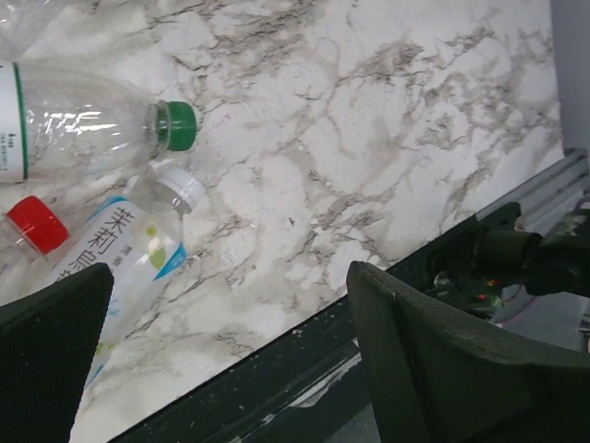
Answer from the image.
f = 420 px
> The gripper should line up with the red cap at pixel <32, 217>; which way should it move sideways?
left
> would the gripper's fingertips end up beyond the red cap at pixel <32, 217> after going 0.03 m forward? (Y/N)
N
